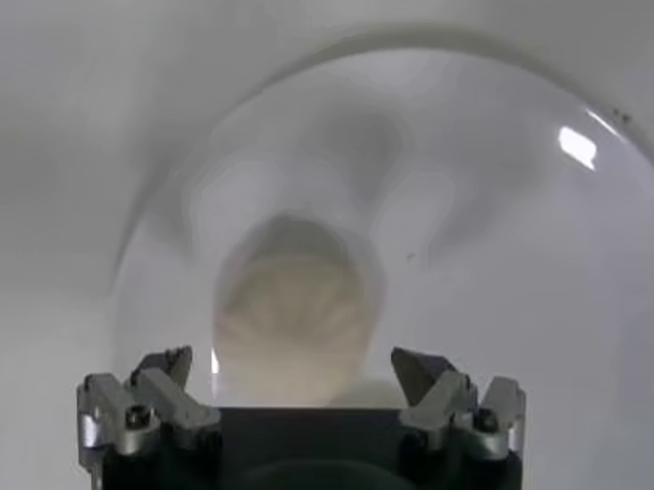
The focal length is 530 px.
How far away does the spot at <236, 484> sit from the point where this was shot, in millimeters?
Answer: 131
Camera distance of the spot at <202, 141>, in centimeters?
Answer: 26.2
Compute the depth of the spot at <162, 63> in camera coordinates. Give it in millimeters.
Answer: 274
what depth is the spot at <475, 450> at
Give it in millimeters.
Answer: 151
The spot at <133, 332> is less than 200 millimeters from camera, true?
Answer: No.
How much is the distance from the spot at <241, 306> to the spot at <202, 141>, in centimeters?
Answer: 9.0
